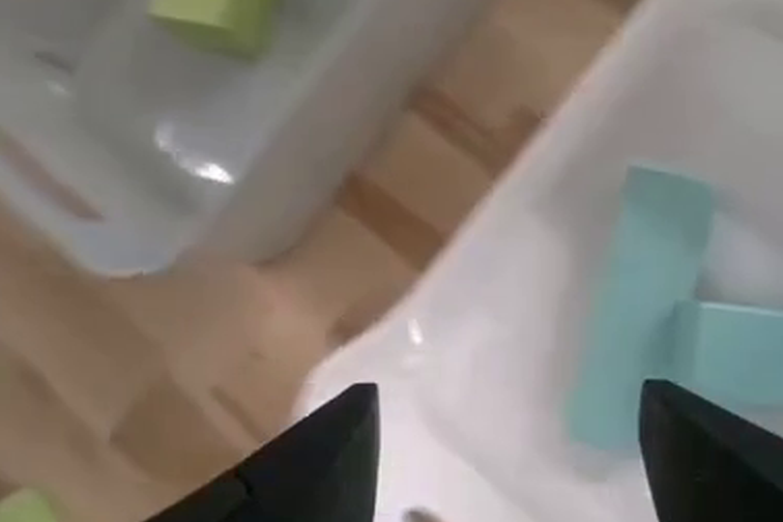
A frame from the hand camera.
**Which way does the teal block @ column 670, row 206 slide in the picture if it's pulled away from the yellow-green cube @ column 214, row 1, left or right?**
right

**Starting from the centre of the picture, which direction leads away from the teal block @ column 670, row 206, right or left?**
left

**Looking from the bottom of the picture upward, is the yellow-green cube @ column 214, row 1 seen earlier than the teal block @ column 670, row 206?**
no

